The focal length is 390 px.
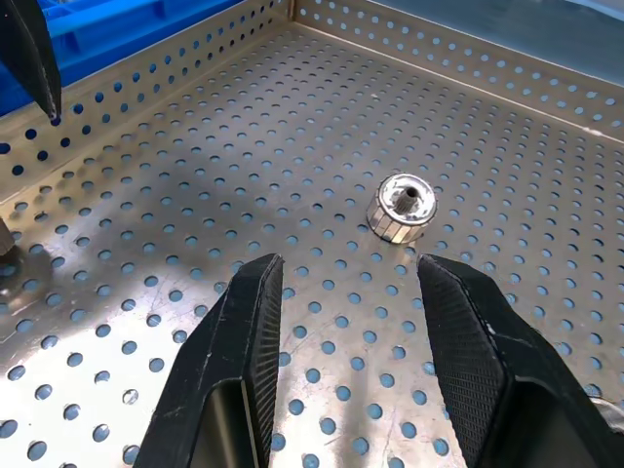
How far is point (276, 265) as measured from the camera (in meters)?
0.097

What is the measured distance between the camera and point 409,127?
0.986 feet

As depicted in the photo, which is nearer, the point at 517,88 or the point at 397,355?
the point at 397,355

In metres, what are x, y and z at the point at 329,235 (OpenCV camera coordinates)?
(0.013, 0.000, 0.228)

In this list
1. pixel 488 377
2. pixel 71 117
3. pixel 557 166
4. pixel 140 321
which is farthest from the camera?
pixel 557 166

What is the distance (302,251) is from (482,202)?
0.426 ft

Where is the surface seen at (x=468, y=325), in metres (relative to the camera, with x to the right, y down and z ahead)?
(0.030, 0.017, 0.071)

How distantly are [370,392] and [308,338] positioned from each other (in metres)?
0.037

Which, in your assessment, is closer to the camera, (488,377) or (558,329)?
(488,377)

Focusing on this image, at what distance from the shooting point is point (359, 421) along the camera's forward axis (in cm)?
16.5

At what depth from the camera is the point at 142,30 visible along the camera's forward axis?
0.812 feet

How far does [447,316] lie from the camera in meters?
0.083

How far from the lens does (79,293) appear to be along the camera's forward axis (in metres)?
0.185

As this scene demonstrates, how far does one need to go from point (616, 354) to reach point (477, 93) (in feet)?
0.801

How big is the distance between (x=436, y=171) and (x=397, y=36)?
0.553 ft

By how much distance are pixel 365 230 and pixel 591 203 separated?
0.562 feet

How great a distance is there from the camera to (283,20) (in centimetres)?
37.8

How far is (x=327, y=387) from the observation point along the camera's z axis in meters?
0.172

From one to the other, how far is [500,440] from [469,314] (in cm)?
2.1

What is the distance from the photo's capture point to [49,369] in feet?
0.529

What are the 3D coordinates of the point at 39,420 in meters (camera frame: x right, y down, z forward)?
(-0.104, 0.072, 0.149)

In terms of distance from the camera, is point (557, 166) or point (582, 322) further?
point (557, 166)

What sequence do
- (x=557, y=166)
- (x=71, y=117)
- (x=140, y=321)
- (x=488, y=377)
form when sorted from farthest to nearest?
(x=557, y=166) > (x=71, y=117) > (x=140, y=321) > (x=488, y=377)
